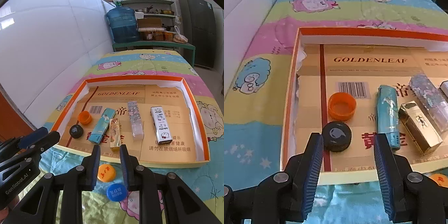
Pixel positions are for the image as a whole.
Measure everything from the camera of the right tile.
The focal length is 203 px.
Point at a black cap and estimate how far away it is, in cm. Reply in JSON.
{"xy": [336, 136], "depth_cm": 18.9}
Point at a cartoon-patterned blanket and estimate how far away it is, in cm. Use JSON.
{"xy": [353, 6], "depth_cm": 47.4}
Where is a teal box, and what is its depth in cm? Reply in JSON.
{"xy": [388, 113], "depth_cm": 21.3}
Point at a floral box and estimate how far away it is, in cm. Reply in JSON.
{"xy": [432, 103], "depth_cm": 22.5}
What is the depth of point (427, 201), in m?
0.06
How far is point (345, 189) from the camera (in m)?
0.16
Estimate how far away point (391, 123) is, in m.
0.20
